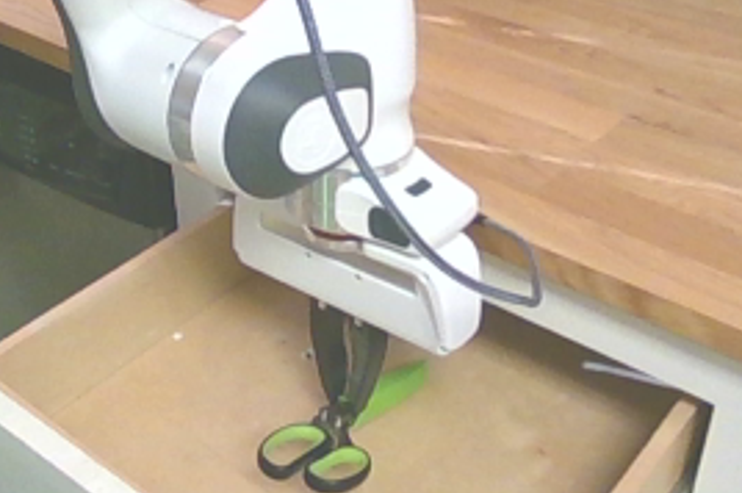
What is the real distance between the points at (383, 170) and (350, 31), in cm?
10.1
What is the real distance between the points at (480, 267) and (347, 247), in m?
0.09
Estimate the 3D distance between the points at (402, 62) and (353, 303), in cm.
18.0
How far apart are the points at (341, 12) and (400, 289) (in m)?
0.19
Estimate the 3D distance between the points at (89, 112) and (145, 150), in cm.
4.5
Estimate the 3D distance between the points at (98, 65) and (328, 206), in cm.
16.9
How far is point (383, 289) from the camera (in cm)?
70.8
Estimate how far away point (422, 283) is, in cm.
68.1
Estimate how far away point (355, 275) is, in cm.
72.2
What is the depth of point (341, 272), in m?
0.73
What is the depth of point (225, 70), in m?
0.58
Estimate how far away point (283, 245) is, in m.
0.76
